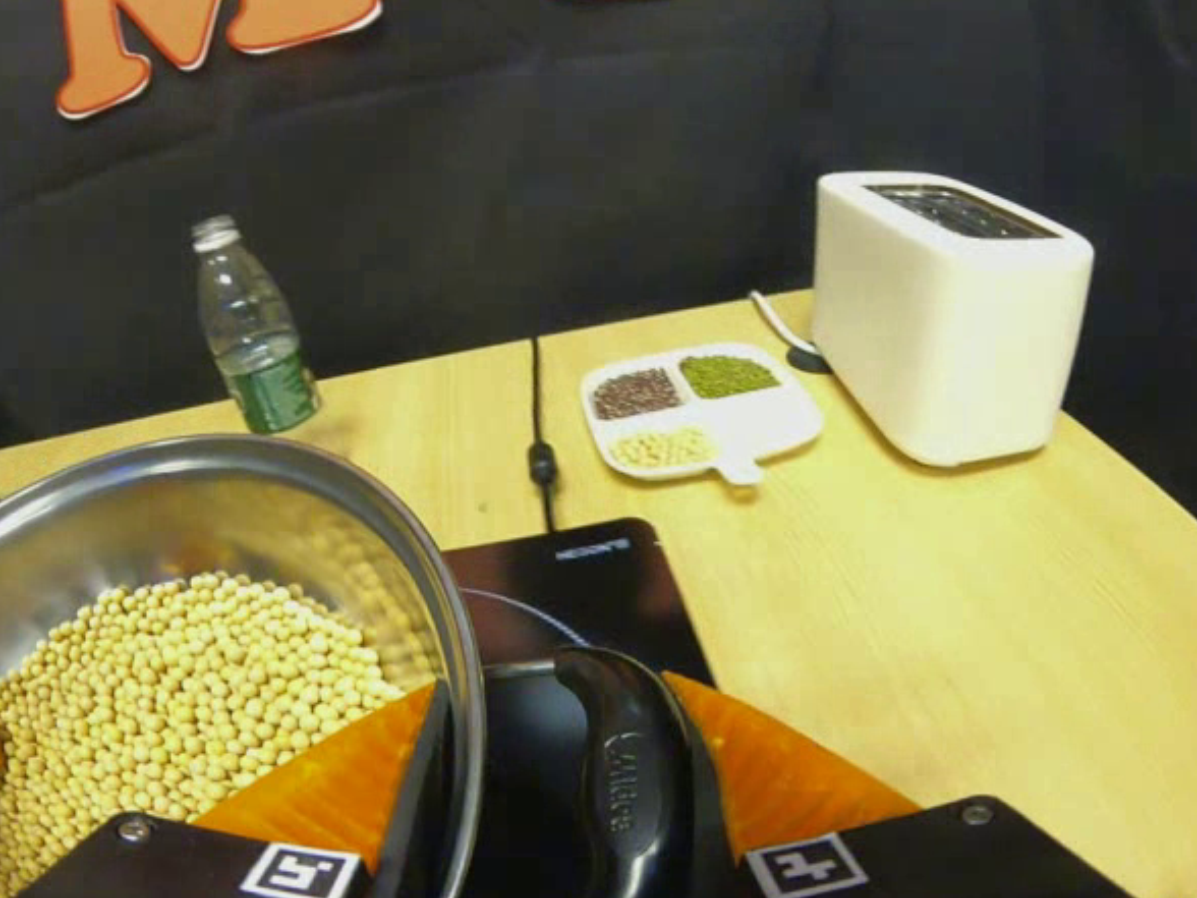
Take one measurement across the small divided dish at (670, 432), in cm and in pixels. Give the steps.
True size ≈ 16.1 cm
Edge pixels: (585, 413), (819, 413)
Size in the image = 819 − 585 = 234 px
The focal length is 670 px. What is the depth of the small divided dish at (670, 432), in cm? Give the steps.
Distance = focal length × true size ÷ size in the image = 670 × 16.1 ÷ 234 = 46.1 cm
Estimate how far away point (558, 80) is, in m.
0.542
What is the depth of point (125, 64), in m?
0.478
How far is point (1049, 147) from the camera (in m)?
0.561
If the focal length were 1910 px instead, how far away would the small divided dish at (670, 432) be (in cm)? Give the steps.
Distance = focal length × true size ÷ size in the image = 1910 × 16.1 ÷ 234 = 131.4 cm
